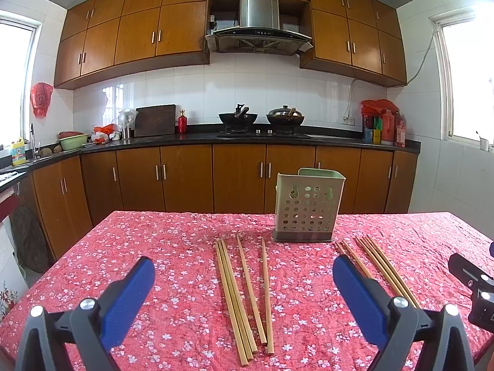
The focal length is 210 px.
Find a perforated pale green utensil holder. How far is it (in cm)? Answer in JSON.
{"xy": [308, 197], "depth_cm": 40.5}
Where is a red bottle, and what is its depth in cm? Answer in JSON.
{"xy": [183, 121], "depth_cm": 185.0}
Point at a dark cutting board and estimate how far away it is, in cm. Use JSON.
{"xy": [157, 119], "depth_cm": 183.6}
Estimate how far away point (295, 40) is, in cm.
136.5
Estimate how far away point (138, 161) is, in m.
1.46
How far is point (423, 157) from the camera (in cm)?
152.8
